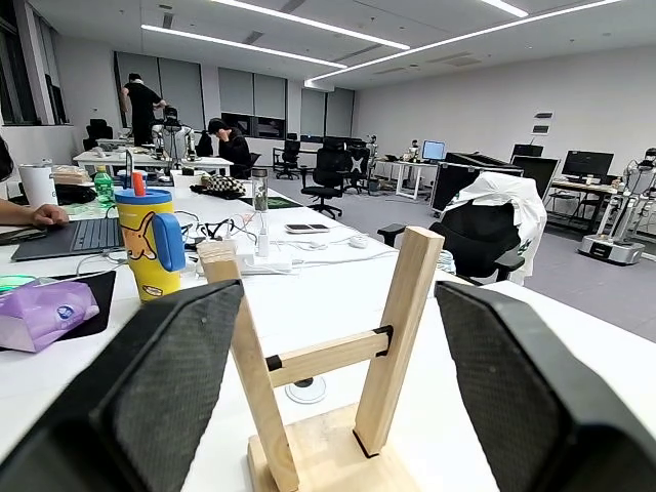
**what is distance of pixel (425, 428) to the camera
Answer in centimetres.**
32.8 centimetres

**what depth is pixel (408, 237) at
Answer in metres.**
0.203 metres

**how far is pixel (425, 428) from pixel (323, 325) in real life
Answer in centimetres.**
20.8 centimetres

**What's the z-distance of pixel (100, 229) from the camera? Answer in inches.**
29.9 inches

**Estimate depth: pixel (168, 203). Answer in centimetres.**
42.1 centimetres

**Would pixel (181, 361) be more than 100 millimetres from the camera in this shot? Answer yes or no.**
no

